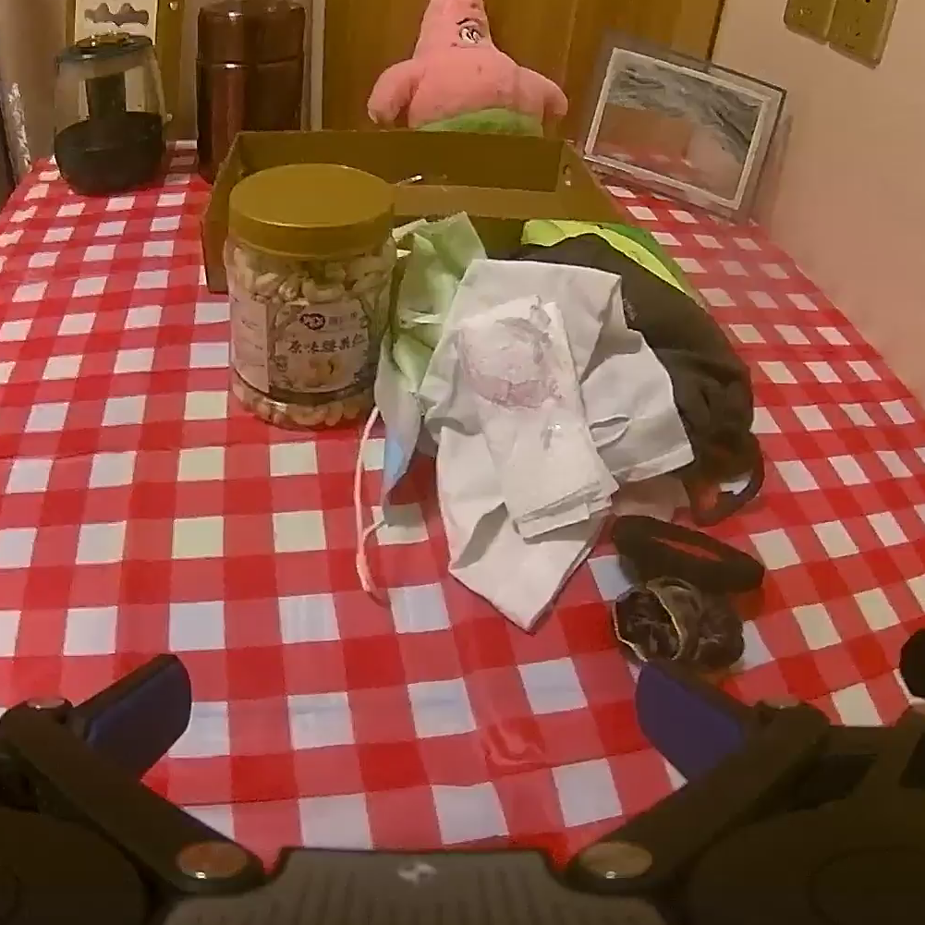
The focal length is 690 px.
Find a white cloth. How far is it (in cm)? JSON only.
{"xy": [636, 429], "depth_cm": 35.3}
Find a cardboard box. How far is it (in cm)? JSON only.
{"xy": [503, 179], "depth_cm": 66.2}
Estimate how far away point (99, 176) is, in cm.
60.2
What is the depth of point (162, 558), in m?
0.34
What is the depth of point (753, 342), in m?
0.52
